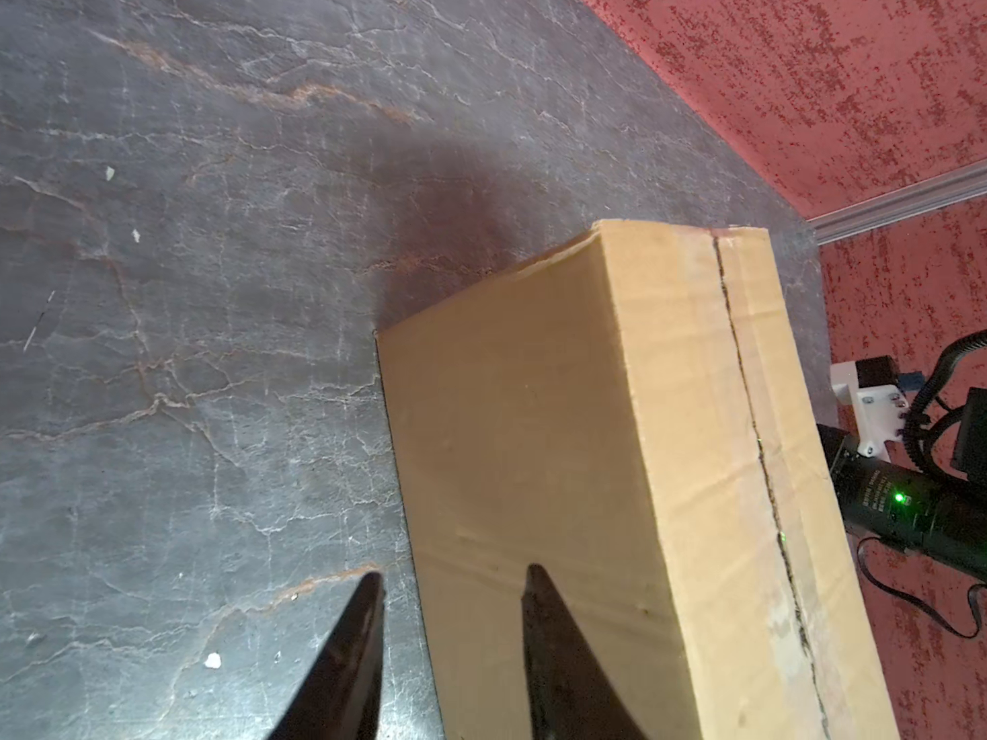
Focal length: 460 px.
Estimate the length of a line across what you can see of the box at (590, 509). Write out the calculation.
Physical size ≈ 20.0 cm
Edges: (412, 543), (827, 465)
Size in pixels = √((827 − 412)² + (543 − 465)²) = 422 px
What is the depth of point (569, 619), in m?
0.078
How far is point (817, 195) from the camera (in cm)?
73.6
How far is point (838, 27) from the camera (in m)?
0.494
